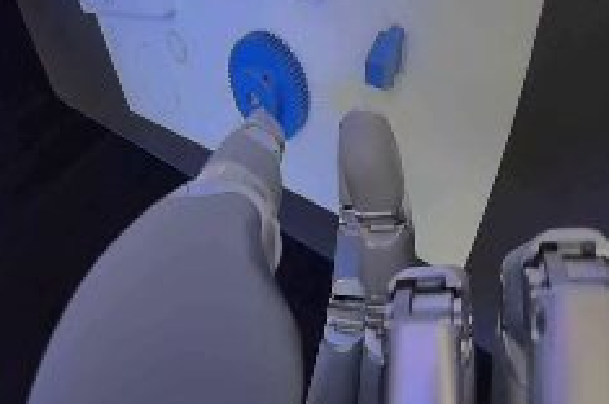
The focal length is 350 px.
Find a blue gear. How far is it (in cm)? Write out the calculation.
Location: (268, 78)
Endpoints: (232, 47), (304, 118)
Apparent span = √((304 − 232)² + (118 − 47)²) = 101 px
Real span ≈ 5.9 cm
Depth = focal length × real span ÷ apparent span = 350 × 5.9 ÷ 101 = 20.4 cm
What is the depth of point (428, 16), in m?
0.137
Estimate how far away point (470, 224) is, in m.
0.189
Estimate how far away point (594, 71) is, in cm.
10.6
